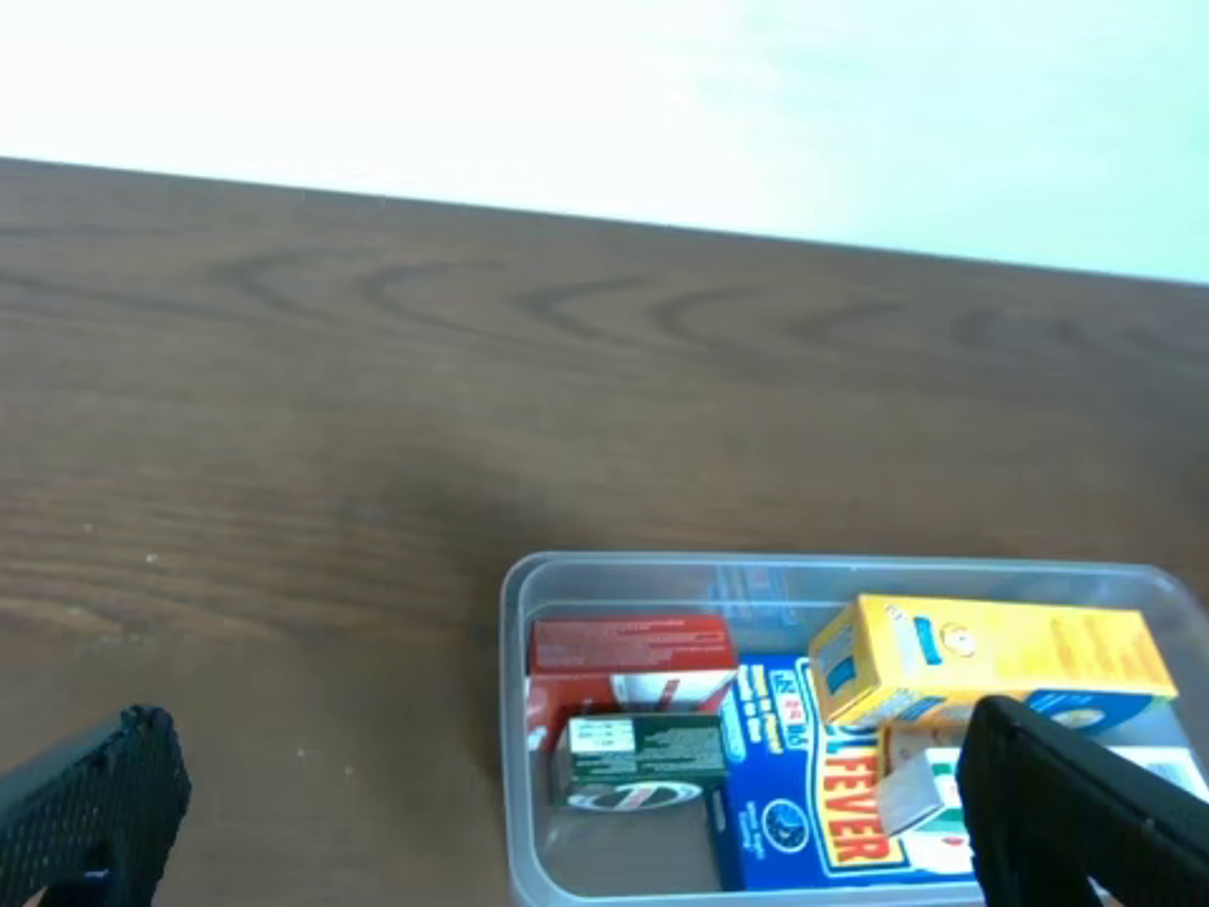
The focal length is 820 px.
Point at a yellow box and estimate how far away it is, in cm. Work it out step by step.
Pixel: (913, 656)
Opposite edges: (811, 660), (1164, 667)
Apparent size = √((1164 - 811)² + (667 - 660)²) = 353 px
Physical size ≈ 15.1 cm
Distance = focal length × physical size / apparent size = 820 × 15.1 / 353 = 35.1 cm
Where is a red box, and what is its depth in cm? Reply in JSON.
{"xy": [610, 663], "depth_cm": 32.8}
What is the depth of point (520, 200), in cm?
60.9
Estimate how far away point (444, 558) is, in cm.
43.1
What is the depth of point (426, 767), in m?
0.366
